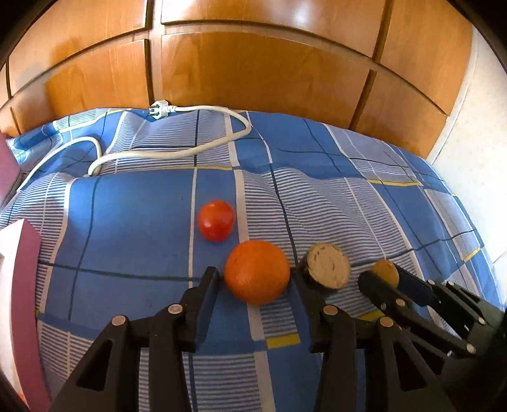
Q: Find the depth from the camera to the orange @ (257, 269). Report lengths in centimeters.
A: 10.0
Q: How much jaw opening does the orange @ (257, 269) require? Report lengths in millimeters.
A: 37
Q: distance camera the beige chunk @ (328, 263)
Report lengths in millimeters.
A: 113
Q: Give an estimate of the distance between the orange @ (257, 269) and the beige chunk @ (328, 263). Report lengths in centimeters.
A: 4.7
